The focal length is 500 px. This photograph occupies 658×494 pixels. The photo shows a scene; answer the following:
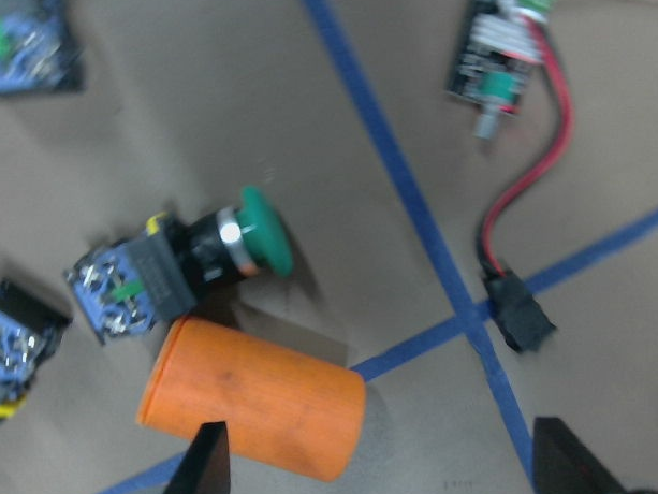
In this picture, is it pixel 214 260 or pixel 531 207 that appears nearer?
pixel 214 260

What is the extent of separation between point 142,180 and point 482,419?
19.4cm

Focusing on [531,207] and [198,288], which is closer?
[198,288]

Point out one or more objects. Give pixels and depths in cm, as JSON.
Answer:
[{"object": "green button", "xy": [254, 234], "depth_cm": 19.1}, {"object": "orange cylinder", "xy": [254, 398], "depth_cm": 19.1}]

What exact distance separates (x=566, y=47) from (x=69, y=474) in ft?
0.966

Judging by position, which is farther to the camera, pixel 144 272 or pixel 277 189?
pixel 277 189

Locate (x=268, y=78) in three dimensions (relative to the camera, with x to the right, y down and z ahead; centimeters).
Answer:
(-2.5, -7.0, 21.0)

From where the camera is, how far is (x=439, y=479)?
0.808 feet

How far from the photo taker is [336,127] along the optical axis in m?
0.216

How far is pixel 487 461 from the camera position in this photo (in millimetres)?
248

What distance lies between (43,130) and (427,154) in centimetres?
16.1

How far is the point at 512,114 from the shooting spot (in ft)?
0.727

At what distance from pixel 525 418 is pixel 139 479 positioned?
0.616ft

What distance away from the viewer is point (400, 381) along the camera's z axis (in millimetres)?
236

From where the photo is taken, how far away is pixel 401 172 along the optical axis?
221 millimetres

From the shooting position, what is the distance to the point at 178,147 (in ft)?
0.690

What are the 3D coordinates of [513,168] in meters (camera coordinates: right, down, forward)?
(0.085, -0.036, 0.227)

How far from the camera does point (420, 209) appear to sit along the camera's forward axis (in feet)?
0.738
